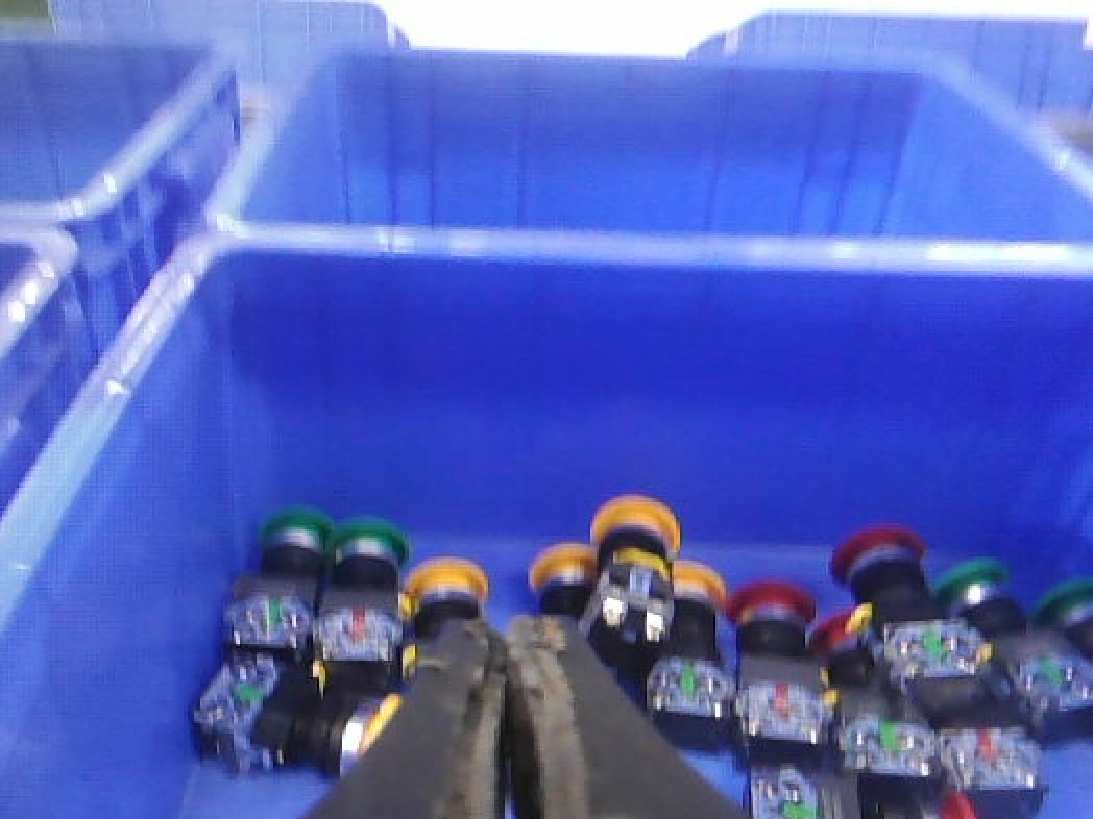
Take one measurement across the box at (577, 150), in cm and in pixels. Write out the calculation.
Physical span: about 43.0 cm
Edge pixels: (250, 146), (1078, 158)
Span in the image = sqrt((1078 - 250)^2 + (158 - 146)^2) = 828 px
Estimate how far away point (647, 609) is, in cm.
40.0
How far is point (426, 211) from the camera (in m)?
0.713
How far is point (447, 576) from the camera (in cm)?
44.5
